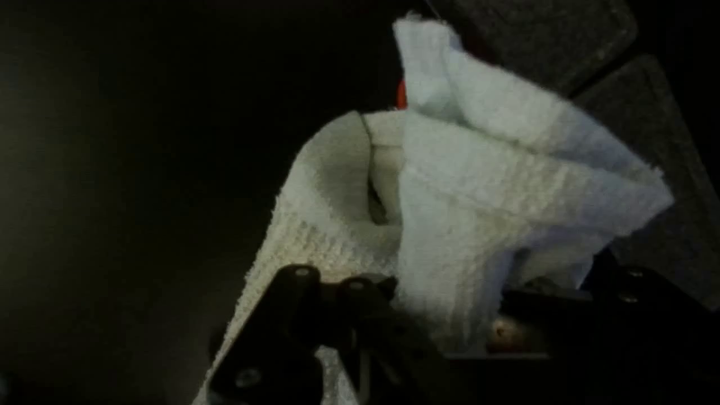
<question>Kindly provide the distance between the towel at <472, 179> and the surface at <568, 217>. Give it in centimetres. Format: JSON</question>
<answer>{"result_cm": 2.8}</answer>
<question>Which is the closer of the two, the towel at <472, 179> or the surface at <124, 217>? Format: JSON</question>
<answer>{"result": "towel at <472, 179>"}</answer>
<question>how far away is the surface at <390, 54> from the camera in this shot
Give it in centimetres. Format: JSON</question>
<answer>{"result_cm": 18.0}</answer>
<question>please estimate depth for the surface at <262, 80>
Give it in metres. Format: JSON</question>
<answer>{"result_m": 0.181}</answer>
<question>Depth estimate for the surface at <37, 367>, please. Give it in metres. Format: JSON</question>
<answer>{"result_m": 0.215}</answer>
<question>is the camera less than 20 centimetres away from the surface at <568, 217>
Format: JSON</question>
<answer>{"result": true}</answer>
